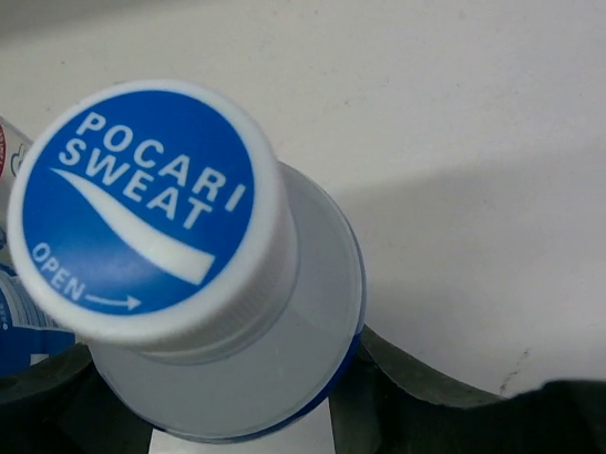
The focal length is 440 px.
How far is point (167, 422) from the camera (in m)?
0.090
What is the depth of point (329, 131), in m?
0.266
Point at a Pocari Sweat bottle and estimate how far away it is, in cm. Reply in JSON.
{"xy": [203, 266], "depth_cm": 5.6}
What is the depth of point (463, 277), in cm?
23.9
